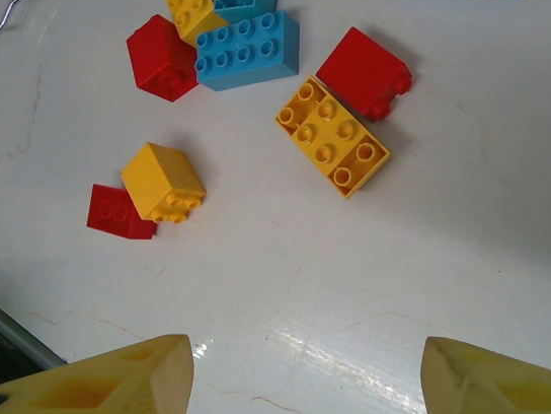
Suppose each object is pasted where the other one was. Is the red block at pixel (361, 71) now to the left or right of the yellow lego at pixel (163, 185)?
left

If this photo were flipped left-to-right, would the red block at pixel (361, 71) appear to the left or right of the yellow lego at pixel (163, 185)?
left

